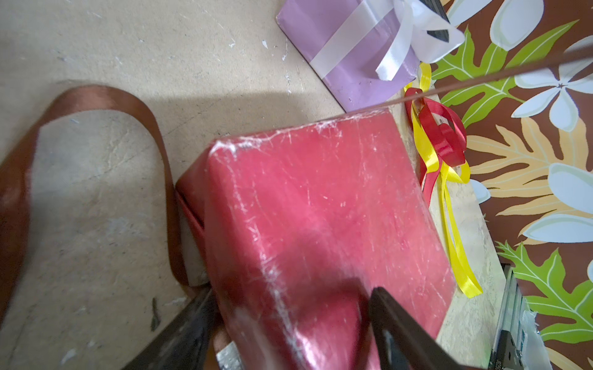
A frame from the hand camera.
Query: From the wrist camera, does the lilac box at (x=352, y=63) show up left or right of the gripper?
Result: right
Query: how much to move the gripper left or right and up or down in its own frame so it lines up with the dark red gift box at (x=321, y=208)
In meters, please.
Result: right 0.011 m, up 0.038 m
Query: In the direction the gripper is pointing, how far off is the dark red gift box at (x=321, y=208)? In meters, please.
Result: 0.014 m
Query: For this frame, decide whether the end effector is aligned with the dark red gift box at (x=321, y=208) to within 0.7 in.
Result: nope
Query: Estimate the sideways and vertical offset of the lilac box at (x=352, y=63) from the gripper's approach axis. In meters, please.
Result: right 0.057 m, up 0.094 m
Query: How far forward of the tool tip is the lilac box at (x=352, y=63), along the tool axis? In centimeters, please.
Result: 17.2 cm
